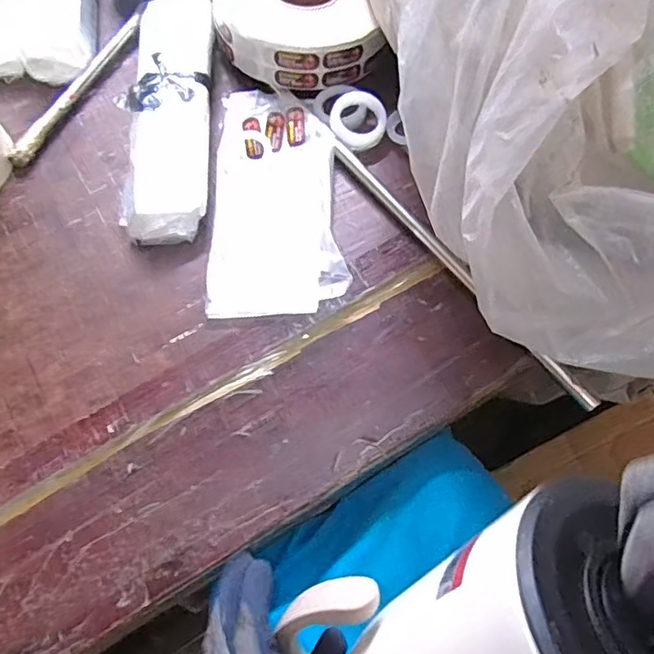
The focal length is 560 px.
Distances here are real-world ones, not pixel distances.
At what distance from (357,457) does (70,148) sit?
0.46 m

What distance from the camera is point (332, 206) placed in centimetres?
57.0

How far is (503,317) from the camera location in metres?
0.37

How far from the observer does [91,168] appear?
60.5 cm

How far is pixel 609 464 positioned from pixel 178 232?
53.9cm

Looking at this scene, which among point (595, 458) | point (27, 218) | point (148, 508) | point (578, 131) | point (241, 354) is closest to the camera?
point (578, 131)

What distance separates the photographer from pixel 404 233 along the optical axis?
552 mm

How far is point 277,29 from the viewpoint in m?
0.60

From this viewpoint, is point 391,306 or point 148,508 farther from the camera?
point 391,306

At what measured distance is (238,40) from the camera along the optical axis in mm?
604

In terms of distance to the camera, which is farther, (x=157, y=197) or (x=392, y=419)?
(x=157, y=197)

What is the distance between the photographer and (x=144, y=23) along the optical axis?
654mm

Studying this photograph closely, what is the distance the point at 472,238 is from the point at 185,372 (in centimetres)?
27.7

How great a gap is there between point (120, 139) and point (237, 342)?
288mm

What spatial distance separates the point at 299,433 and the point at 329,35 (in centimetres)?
41.7

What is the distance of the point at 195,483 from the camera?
45.6cm

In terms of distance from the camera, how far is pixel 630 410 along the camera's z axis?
0.66 metres

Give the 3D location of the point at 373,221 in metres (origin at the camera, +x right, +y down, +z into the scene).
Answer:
(0.046, -0.105, 0.562)

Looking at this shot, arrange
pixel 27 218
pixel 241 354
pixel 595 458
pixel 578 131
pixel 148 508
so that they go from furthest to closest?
1. pixel 595 458
2. pixel 27 218
3. pixel 241 354
4. pixel 148 508
5. pixel 578 131

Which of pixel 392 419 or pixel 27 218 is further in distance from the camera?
pixel 27 218

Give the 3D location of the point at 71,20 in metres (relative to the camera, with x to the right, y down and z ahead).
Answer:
(-0.294, -0.353, 0.655)

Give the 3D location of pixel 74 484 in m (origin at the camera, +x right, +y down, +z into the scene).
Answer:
(-0.207, 0.129, 0.458)

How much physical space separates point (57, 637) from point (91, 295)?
11.33 inches
